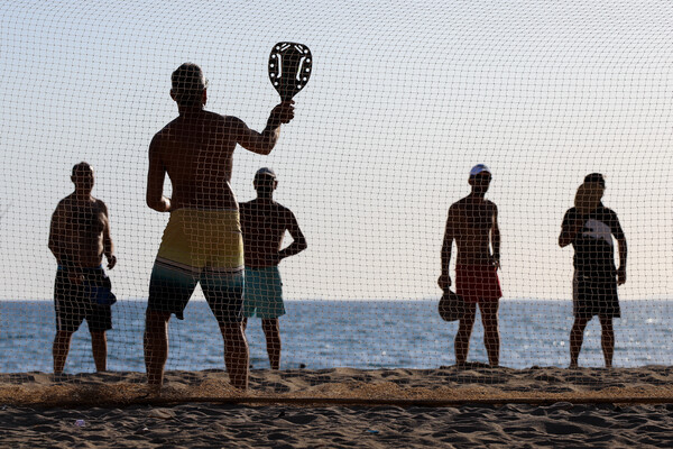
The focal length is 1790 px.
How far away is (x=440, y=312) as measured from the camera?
1377 centimetres

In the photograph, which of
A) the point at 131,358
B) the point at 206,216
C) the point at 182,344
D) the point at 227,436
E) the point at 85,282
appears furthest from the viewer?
the point at 182,344

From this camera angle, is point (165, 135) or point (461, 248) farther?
point (461, 248)

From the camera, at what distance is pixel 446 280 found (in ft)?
44.6

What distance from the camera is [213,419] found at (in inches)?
358

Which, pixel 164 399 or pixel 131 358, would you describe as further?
pixel 131 358

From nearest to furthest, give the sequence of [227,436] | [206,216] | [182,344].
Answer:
[227,436], [206,216], [182,344]

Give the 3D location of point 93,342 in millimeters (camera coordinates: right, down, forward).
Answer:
(-1728, 842, 12750)

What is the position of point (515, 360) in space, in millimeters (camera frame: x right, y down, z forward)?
(5660, 4312, 56687)

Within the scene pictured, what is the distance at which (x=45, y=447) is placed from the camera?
312 inches

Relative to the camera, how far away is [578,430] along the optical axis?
848 cm

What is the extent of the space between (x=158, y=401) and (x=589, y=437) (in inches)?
108

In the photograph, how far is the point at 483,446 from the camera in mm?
7852

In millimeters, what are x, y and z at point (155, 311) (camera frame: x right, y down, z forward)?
(-993, 476, 9820)

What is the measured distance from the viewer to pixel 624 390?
1086 cm

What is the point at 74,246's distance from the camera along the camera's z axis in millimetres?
12758

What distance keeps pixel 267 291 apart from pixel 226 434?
5.07 m

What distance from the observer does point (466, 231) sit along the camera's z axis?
13.8 metres

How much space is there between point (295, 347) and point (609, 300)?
47977mm

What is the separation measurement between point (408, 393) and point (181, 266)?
1761mm

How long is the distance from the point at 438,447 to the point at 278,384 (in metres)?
3.97

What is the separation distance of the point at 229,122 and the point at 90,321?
3232 millimetres

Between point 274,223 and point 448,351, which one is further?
point 448,351
